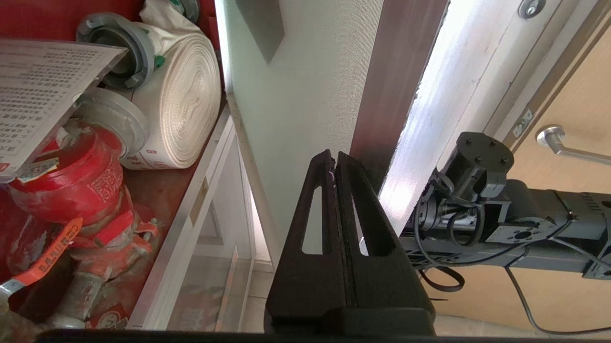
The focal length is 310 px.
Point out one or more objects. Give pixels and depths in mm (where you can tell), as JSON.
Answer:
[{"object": "inspection card", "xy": [40, 90]}, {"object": "white rolled hose", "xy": [176, 105], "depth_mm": 490}, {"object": "red valve", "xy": [71, 190]}, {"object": "fire hydrant cabinet", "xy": [185, 209], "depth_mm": 509}]

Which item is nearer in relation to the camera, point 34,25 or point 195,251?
point 34,25

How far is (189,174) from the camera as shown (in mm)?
551

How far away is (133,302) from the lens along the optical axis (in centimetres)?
41.0

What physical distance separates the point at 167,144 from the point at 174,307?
25.1cm

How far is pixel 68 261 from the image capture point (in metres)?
0.39

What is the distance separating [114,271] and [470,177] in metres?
0.45

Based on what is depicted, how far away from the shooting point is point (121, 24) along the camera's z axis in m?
0.42

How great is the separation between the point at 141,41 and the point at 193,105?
0.14 m

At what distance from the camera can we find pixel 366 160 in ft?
0.45

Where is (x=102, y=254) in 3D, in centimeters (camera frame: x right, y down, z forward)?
(-25.6, 10.0, 38.7)

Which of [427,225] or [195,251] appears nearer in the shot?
[427,225]

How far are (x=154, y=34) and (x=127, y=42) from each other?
2.26 inches

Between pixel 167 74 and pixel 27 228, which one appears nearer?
pixel 27 228

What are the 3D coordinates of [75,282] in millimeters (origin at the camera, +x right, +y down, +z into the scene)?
(-287, 134, 382)

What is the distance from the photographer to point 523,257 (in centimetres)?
39.9

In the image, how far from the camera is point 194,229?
0.54 meters

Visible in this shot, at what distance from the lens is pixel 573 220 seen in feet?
1.19
